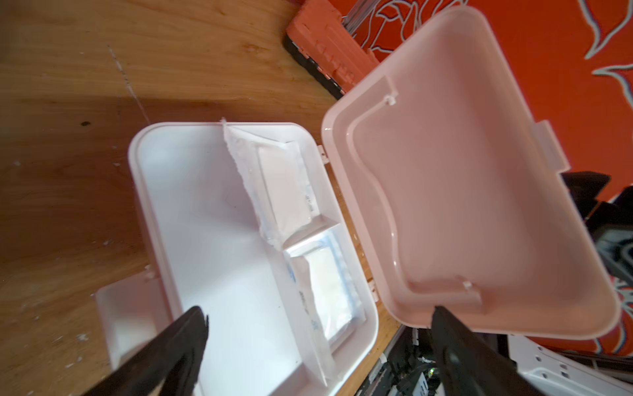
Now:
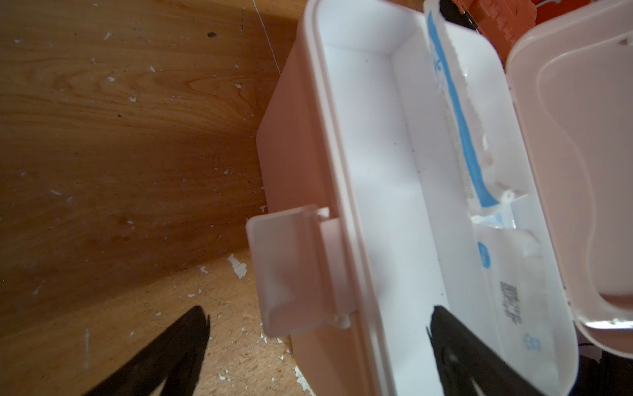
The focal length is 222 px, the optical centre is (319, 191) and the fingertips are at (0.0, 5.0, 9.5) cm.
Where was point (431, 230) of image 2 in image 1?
[268, 262]
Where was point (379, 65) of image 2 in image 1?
[218, 153]
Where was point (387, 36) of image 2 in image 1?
[214, 138]
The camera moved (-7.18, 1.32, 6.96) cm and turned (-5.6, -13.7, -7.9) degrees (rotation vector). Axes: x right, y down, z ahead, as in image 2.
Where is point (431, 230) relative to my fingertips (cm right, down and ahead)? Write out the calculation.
Match in image 1: (268, 262)
Lens distortion: small
Corrected for the turn = (268, 262) rotated by (5.6, 13.7, 7.9) degrees = (315, 233)
Parallax in x = 315 - 431 = -116 px
Pixels from centre = 315 - 319 = -4 px
Depth = (focal length * move right - pixels from centre * move ahead) / parallax = (222 * (-7.18) - (-4) * 6.96) / (-116) = (-1593.96 - (-27.84)) / (-116) = -1566.12 / (-116) = 13.5 cm
Right of the camera ≈ 6.8 cm
Down from the camera ≈ 2.2 cm
Offset = (right, down, depth) - fingertips = (6.8, 2.2, 13.5) - (0.0, 5.0, 9.5) = (6.8, -2.8, 4.0) cm
Between the fingers? no
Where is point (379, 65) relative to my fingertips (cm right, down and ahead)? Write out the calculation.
Match in image 1: (218, 153)
Lens distortion: small
Corrected for the turn = (218, 153) rotated by (5.6, 13.7, 7.9) degrees = (282, 124)
Parallax in x = 282 - 379 = -97 px
Pixels from centre = 282 - 319 = -37 px
Depth = (focal length * move right - pixels from centre * move ahead) / parallax = (222 * (-7.18) - (-37) * 6.96) / (-97) = (-1593.96 - (-257.52)) / (-97) = -1336.44 / (-97) = 13.8 cm
Right of the camera ≈ 3.7 cm
Down from the camera ≈ -7.4 cm
Offset = (right, down, depth) - fingertips = (3.7, -7.4, 13.8) - (0.0, 5.0, 9.5) = (3.7, -12.4, 4.3) cm
Between the fingers? no
